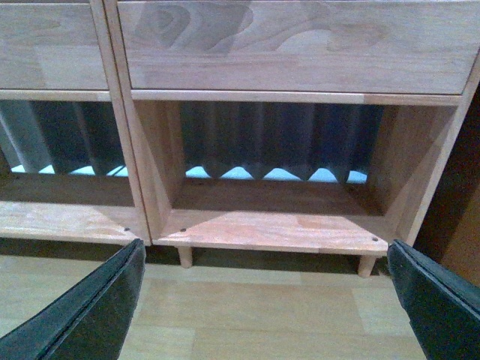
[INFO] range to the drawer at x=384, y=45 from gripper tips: 426 mm
